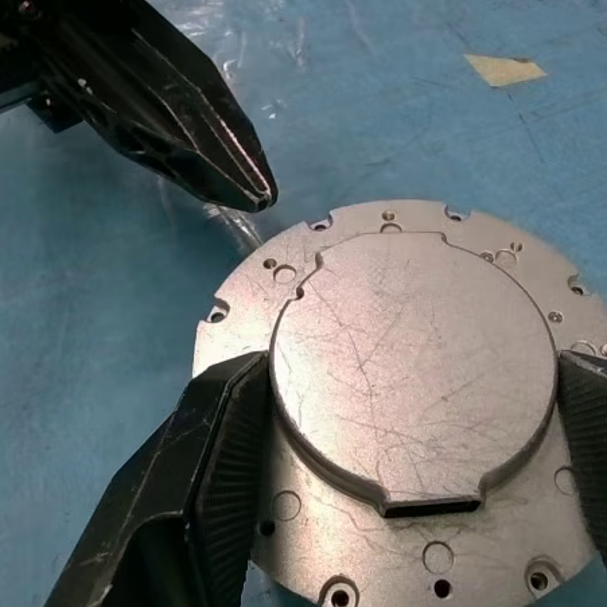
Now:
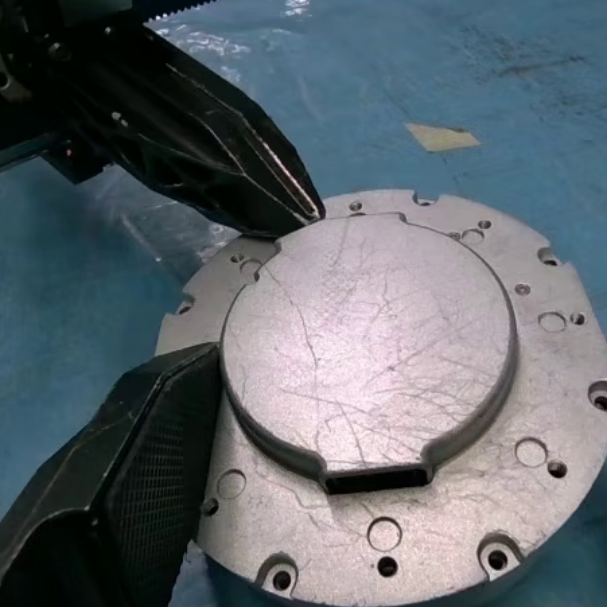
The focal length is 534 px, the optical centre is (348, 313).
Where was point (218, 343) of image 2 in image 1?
moved
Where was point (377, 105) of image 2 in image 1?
[433, 32]
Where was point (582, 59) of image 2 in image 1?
out of view
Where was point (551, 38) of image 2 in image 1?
out of view
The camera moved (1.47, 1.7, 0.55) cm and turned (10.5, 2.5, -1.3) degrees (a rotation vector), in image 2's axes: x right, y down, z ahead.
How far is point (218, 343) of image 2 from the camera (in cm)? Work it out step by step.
Same point in image 1: it moved, so can't triangulate
Depth ≈ 10.0 cm
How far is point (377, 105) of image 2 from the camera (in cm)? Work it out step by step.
Same point in image 1: (433, 32)
Lens distortion: small
Without the rotation = (433, 32) rotated by (-10.5, -2.5, 1.3) degrees = (409, 150)
Disparity in y = 150 - 105 = 45 px
Pixels from centre = 150 - 313 = -163 px
Depth = (focal length * move down - pixels from centre * move ahead) / disparity = (534 * 1.7 - (-163) * 0.55) / 45 = (907.8 - (-89.65)) / 45 = 997.45 / 45 = 22.2 cm
